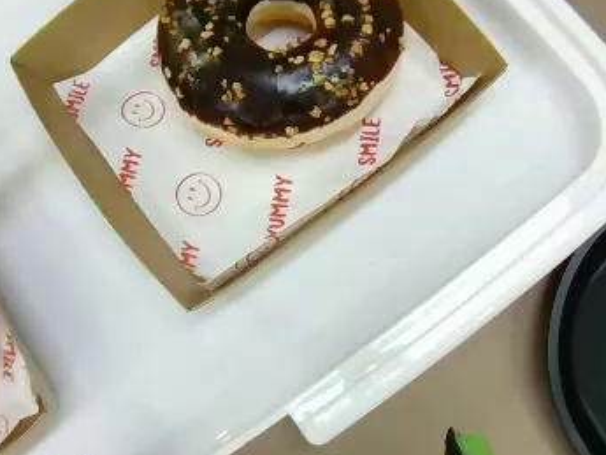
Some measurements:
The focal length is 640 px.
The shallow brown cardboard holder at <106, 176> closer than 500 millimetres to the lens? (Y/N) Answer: Y
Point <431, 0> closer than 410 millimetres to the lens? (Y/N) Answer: Y
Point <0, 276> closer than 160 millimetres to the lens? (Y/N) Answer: N
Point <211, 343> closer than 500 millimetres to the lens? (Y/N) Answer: Y
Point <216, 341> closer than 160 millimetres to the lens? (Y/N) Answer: N
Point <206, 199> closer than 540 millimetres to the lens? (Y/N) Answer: Y
